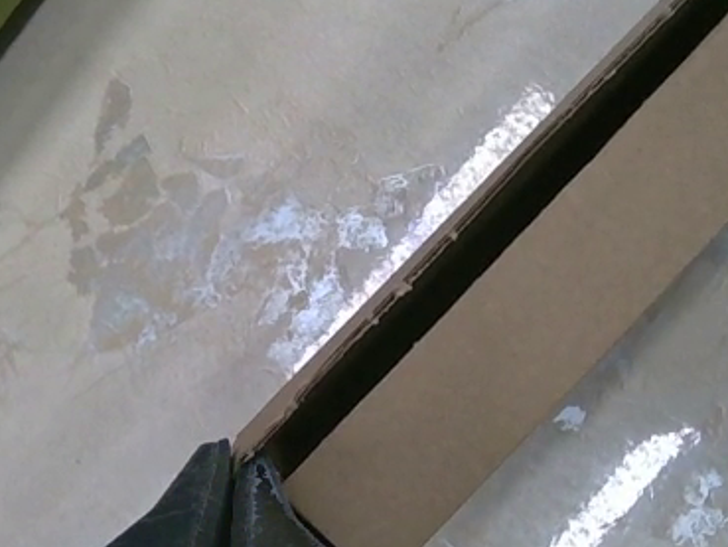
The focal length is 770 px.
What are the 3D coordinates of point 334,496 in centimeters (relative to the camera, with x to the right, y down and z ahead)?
(-0.6, 4.6, 15.5)

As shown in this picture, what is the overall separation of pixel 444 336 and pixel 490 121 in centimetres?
17.2

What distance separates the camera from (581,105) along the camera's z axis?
18.0 centimetres

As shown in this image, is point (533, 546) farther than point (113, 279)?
No

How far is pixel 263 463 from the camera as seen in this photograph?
128mm

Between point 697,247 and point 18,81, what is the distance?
11.12 inches

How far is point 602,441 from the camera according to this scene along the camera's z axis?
286 millimetres

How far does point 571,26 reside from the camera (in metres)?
0.32

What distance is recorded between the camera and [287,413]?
0.529 ft

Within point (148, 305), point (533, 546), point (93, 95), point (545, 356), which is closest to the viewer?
point (545, 356)

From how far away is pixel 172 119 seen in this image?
321 mm

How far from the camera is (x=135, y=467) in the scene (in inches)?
11.44

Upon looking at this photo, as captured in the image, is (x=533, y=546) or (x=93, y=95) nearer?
(x=533, y=546)

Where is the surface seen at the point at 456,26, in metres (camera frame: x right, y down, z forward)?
(0.036, -0.098, 0.323)

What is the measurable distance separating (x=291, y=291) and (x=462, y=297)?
15.0 cm

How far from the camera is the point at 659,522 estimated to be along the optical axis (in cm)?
27.9

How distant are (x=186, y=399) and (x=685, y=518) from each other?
0.617 ft

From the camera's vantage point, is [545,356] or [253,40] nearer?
[545,356]

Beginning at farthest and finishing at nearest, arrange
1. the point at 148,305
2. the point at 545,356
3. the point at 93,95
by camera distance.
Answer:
the point at 93,95 > the point at 148,305 > the point at 545,356

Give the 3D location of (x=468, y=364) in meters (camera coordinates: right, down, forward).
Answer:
(0.021, 0.019, 0.161)

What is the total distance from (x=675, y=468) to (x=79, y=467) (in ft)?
0.74

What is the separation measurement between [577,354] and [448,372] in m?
0.03

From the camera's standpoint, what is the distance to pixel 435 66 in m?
0.32
